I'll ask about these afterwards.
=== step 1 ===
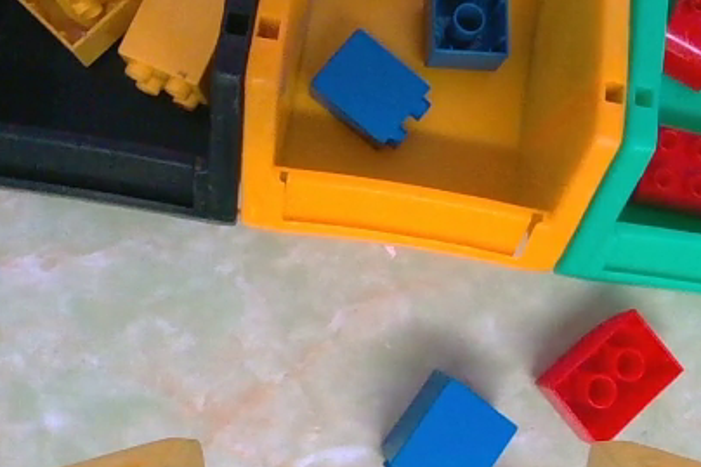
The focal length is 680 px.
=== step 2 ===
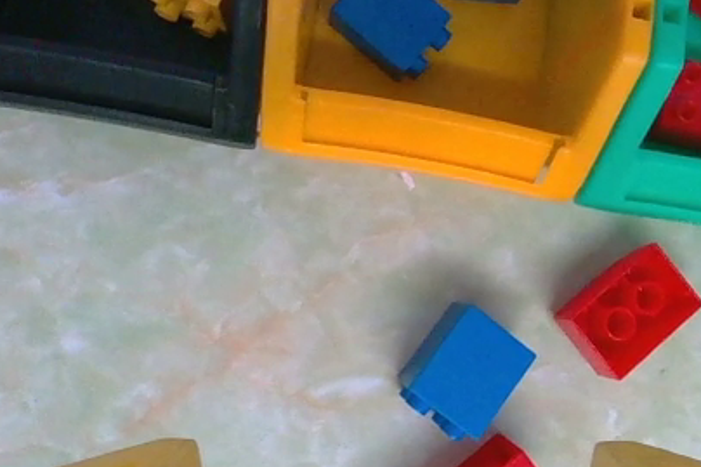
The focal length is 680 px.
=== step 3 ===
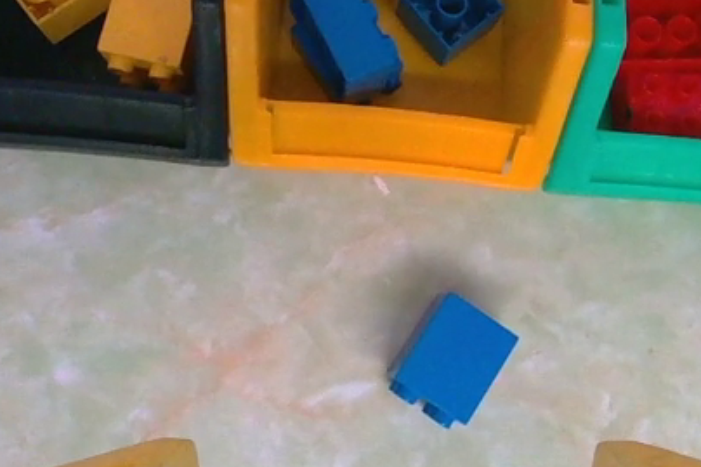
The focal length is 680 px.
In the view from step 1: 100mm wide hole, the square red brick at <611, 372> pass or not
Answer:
Yes.
